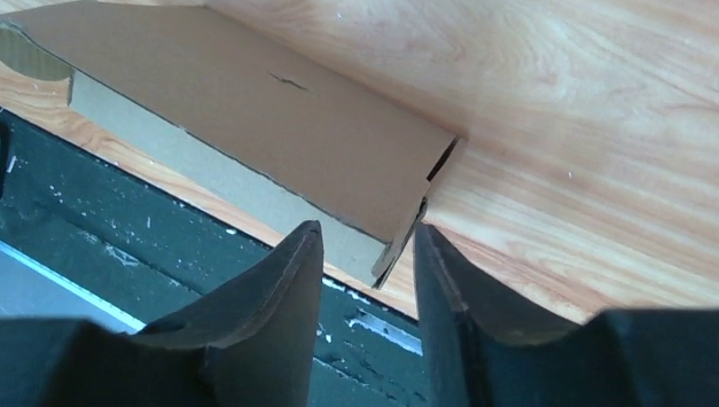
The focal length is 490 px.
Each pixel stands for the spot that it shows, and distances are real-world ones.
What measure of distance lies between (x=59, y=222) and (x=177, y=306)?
4.74 inches

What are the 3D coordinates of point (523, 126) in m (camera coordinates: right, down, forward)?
(0.089, -0.042, 0.263)

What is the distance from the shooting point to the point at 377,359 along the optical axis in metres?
0.345

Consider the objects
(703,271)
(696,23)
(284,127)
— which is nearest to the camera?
(284,127)

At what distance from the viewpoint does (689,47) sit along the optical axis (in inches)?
8.86

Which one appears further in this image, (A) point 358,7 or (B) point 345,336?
(B) point 345,336

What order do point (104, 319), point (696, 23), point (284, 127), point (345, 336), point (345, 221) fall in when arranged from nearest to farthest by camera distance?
point (345, 221)
point (284, 127)
point (696, 23)
point (345, 336)
point (104, 319)

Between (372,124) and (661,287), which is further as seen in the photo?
(661,287)

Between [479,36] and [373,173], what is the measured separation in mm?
116

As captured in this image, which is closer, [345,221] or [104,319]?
[345,221]

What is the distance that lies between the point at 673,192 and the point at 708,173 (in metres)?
0.018

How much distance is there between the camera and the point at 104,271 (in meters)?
0.401

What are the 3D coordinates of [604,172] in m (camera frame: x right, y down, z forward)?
(0.131, -0.017, 0.257)

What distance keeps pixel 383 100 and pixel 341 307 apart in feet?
0.482

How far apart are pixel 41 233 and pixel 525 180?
38.4 cm

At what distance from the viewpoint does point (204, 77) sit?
0.202 m

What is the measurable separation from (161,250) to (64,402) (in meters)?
0.370

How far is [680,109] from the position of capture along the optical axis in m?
0.235

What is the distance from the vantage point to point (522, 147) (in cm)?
26.7

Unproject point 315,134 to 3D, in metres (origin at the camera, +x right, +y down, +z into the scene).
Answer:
(-0.018, -0.028, 0.200)

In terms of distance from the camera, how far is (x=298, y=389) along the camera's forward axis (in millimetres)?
101

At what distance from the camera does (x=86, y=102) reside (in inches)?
9.25

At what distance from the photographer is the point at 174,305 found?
387 mm
